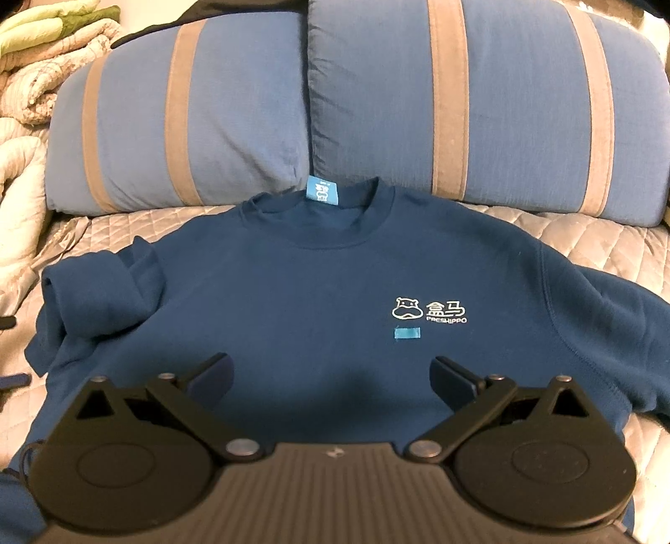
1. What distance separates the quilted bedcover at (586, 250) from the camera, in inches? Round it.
10
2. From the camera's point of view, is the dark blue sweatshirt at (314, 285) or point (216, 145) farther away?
point (216, 145)
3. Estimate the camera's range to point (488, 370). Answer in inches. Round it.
8
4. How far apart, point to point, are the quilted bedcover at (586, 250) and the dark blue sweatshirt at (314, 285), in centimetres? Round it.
29
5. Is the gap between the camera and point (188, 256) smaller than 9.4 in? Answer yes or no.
no
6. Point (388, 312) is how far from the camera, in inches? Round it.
10
